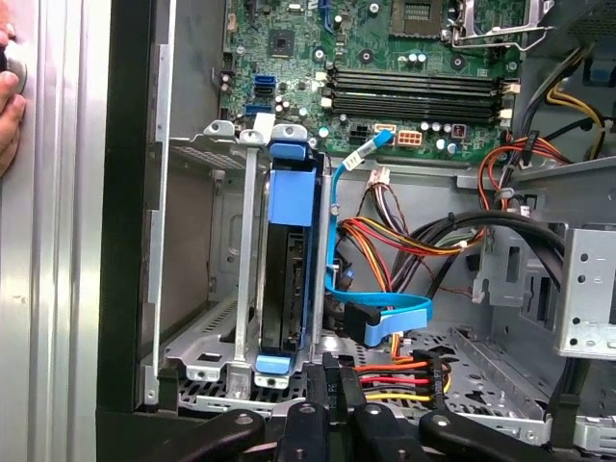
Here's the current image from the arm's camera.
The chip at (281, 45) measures 21 mm across.
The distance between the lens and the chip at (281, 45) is 318 mm.
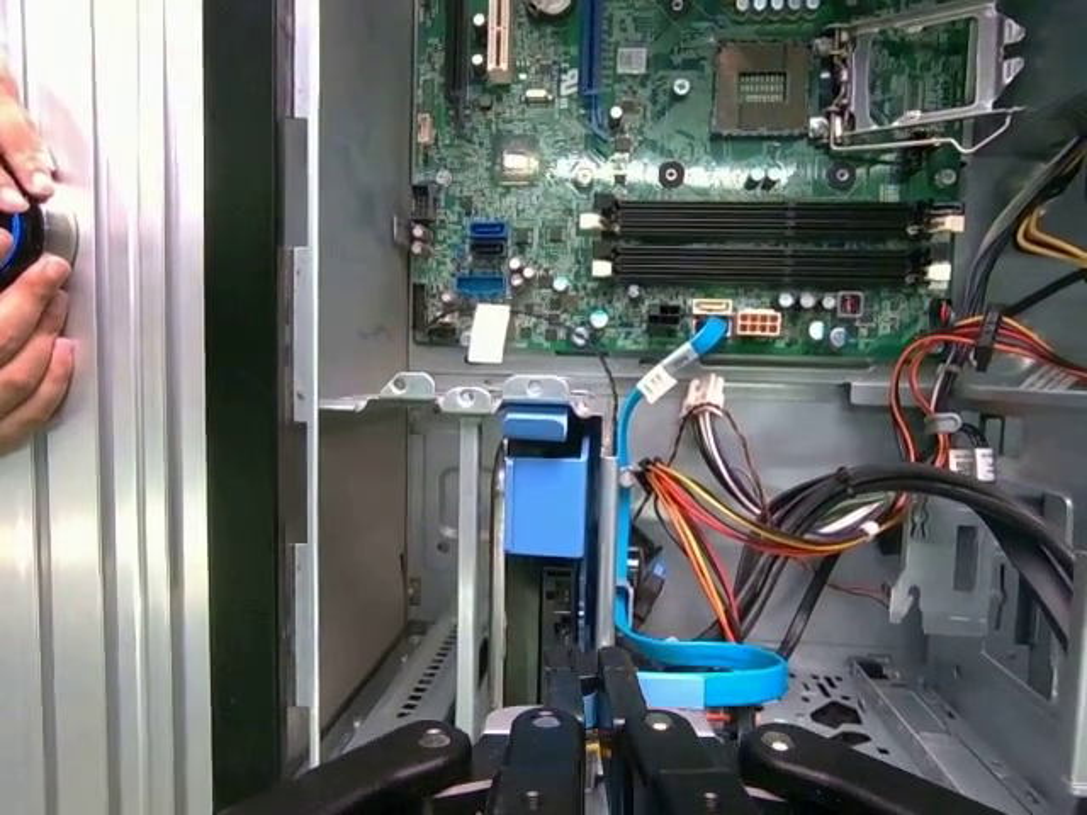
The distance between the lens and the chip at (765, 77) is 298 mm.
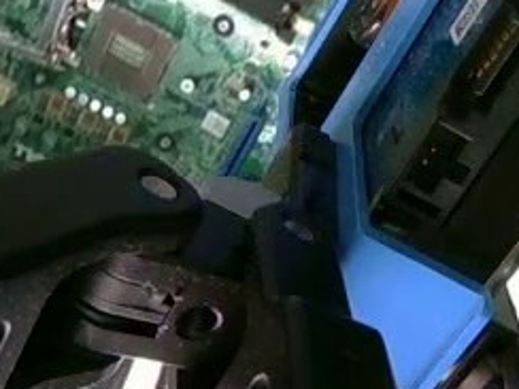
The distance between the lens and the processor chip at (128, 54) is 445 mm.
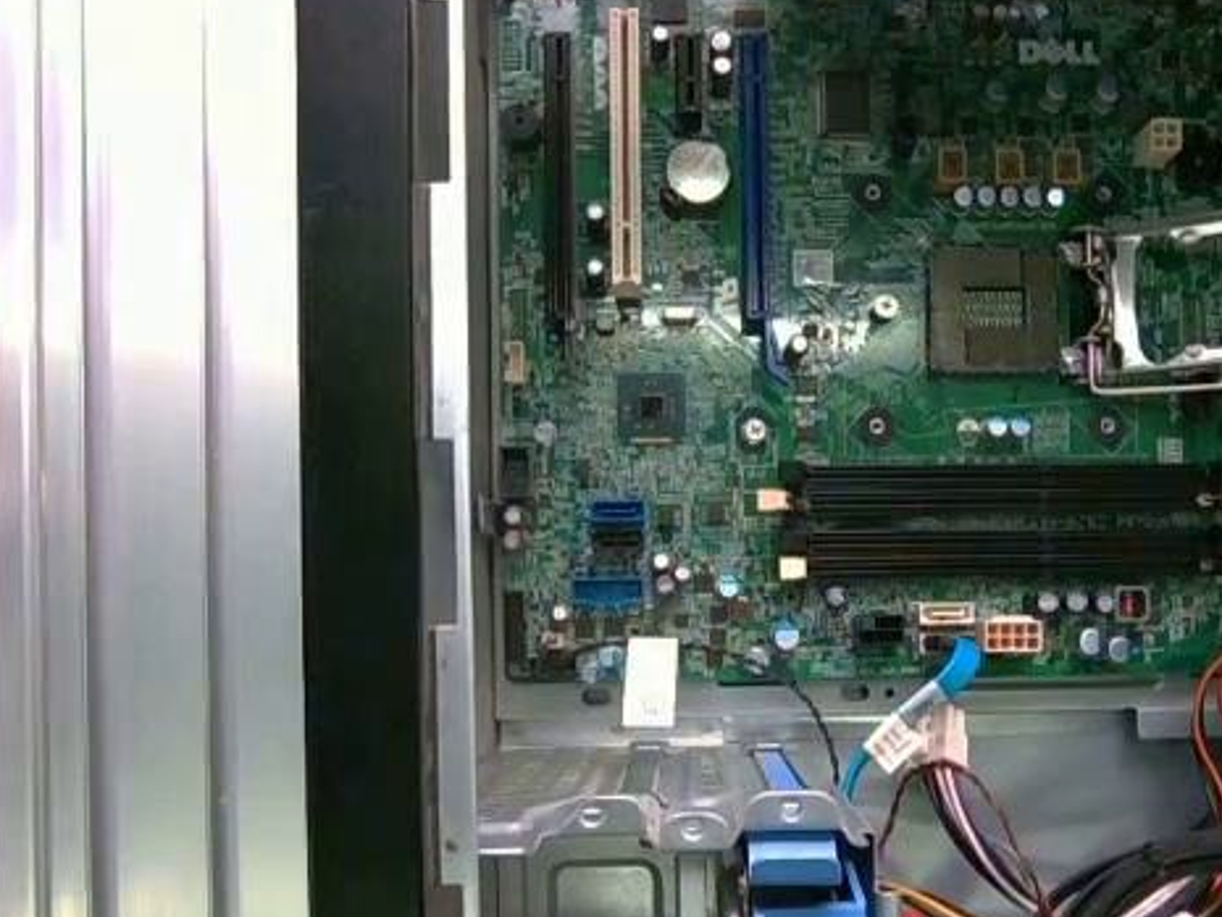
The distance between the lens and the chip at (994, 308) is 332 mm.
